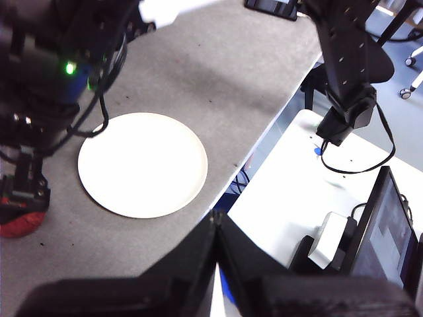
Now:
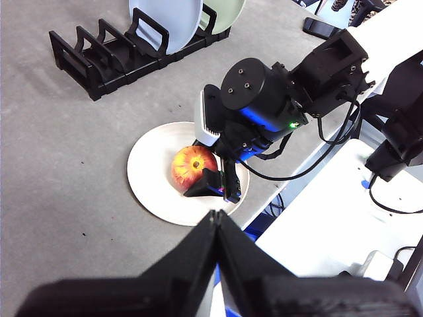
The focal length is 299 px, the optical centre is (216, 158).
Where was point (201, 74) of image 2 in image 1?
[146, 62]
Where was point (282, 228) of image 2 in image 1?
[245, 205]
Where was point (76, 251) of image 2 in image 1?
[37, 263]
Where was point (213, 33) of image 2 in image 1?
hidden
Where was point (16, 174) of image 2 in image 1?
out of view
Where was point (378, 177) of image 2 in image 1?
[329, 143]
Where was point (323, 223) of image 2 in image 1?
[283, 194]
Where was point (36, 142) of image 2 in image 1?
out of view
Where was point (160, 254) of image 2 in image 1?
[126, 251]
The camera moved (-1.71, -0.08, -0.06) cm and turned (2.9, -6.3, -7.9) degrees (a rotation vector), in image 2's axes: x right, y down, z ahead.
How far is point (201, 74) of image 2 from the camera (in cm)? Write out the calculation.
In image 1: (146, 62)
Lens distortion: small
With the camera's turn undone = (146, 62) rotated by (-2.9, 6.3, 7.9) degrees = (193, 74)
Disparity in x = 193 − 201 = -8 px, too small to triangulate
Depth by eye ≈ 66.0 cm
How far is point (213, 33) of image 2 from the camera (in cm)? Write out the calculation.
In image 1: hidden, so can't triangulate
Depth by eye ≈ 69.9 cm
